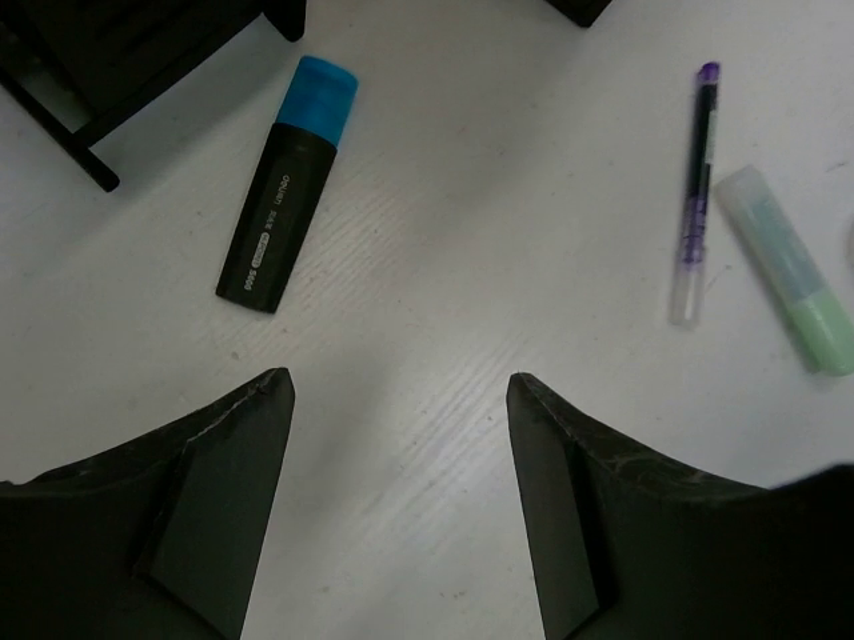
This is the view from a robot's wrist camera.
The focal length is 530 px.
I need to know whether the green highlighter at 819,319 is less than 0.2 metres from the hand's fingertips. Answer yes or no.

No

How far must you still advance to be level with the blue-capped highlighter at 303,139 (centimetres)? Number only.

10.6

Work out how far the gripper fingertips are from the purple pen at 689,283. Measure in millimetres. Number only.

182

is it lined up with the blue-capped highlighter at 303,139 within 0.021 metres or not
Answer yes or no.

No

